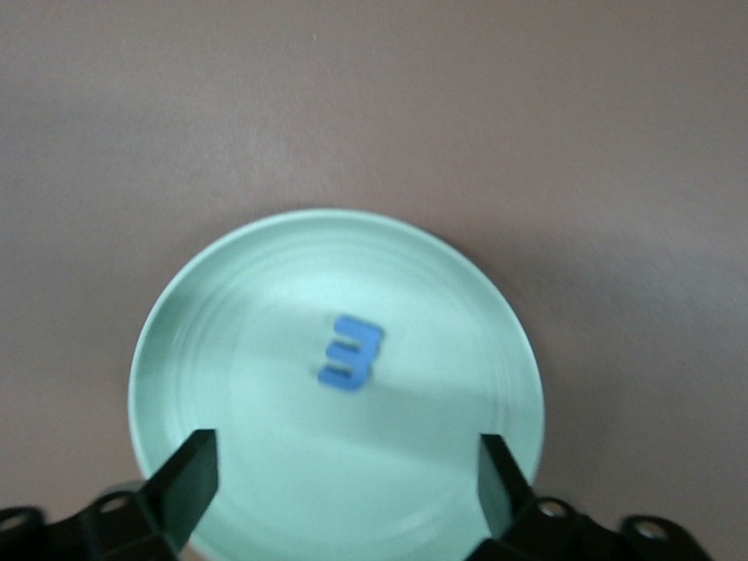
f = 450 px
What's the spacing between the jaw tips and the green plate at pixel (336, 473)? Report lengths in cm. Reply in plain English. Answer: Close to 9 centimeters.
